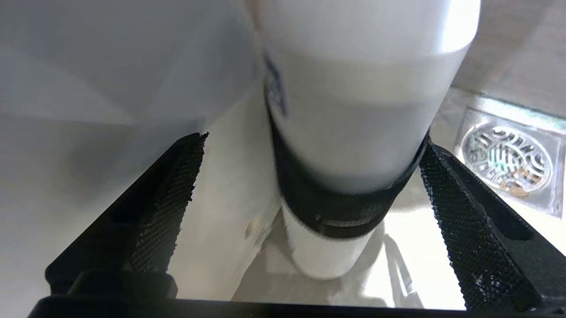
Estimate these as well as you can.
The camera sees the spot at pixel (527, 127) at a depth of 0.290m.
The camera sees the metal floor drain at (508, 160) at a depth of 0.273m.
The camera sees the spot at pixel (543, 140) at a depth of 0.281m.
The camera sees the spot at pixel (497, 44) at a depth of 0.270m.
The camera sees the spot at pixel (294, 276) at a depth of 0.234m.
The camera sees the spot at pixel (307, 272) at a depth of 0.227m.
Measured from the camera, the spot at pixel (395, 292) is 0.222m away.
